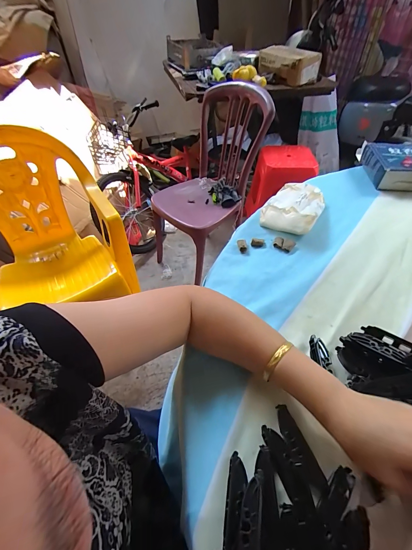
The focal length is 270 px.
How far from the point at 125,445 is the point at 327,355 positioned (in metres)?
0.266

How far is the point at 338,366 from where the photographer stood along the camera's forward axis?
13.90 inches

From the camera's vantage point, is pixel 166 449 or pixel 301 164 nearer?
pixel 166 449

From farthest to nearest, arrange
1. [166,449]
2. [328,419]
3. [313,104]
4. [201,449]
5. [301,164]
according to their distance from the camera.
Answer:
[313,104] > [301,164] > [166,449] > [201,449] > [328,419]

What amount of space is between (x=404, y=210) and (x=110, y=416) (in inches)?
26.00

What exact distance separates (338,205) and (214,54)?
1657 millimetres

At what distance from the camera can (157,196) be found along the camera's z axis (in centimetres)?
142.4

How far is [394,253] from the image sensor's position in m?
0.484

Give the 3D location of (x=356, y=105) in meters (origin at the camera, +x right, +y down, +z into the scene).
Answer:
(1.138, -1.279, 2.015)

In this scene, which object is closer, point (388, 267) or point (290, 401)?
point (290, 401)

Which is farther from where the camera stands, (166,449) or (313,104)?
(313,104)

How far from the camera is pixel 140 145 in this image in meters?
2.359

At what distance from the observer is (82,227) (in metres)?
1.618

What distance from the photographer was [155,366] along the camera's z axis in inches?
47.52

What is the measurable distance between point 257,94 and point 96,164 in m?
1.145

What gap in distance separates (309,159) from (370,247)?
1.243 meters

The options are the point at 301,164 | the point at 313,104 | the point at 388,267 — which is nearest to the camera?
the point at 388,267

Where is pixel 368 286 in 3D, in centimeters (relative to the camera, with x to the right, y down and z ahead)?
(26.5, 1.9, 43.5)

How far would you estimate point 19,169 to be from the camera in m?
1.120

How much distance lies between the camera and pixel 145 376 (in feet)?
3.890

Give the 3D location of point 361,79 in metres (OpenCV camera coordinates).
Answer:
(1.154, -1.449, 1.976)

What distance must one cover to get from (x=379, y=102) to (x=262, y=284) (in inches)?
88.17

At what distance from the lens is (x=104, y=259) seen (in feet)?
3.733
